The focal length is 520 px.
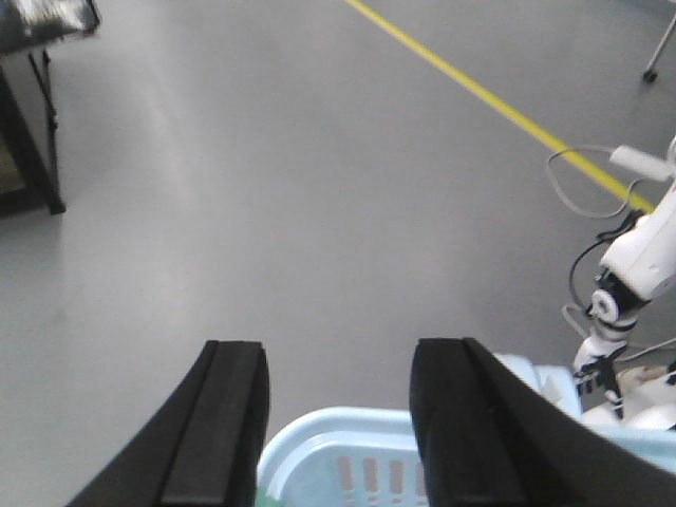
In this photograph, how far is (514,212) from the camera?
1.797 meters

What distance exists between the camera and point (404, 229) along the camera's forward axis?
1736 mm

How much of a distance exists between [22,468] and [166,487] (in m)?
1.351

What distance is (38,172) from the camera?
5.902 feet

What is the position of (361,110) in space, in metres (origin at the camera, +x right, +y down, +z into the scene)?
(0.121, -0.564, 2.353)

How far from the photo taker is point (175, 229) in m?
1.742

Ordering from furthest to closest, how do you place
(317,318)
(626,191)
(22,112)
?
(626,191) → (22,112) → (317,318)

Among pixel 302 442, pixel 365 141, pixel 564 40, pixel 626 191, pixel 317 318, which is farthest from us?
pixel 564 40

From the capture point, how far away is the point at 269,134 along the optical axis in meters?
2.200

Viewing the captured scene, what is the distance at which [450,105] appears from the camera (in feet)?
7.816

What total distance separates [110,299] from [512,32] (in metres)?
2.636

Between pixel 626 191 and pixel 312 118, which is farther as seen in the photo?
pixel 312 118

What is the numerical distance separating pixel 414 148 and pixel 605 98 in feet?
3.309

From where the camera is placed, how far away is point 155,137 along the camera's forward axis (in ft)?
7.152

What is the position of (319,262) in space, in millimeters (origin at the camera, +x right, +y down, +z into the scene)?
(-48, 85, 1624)

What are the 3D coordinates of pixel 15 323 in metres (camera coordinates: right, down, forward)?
(-0.881, 0.245, 1.455)

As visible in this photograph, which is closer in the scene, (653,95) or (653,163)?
(653,163)

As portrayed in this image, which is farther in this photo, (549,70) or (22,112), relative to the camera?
(549,70)

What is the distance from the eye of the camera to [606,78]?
2.572 metres

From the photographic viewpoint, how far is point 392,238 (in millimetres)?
1705

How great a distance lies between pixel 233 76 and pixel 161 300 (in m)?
1.475

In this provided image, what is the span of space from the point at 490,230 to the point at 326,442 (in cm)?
151.7

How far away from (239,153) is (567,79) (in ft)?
5.416
